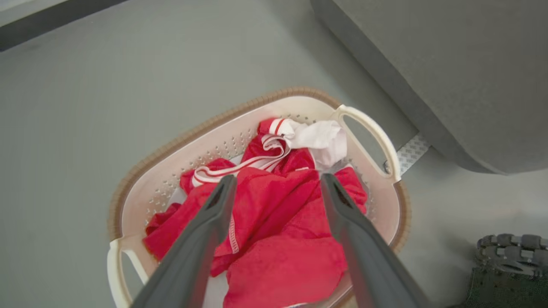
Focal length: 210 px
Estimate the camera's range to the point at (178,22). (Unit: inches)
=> 17.6 inches
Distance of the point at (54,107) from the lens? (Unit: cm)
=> 36.3 centimeters
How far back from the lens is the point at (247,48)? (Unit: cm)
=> 45.1 centimeters
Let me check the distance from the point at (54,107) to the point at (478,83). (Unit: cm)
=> 68.2 centimeters
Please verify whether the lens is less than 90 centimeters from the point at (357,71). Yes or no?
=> yes
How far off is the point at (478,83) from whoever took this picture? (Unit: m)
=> 0.262 meters
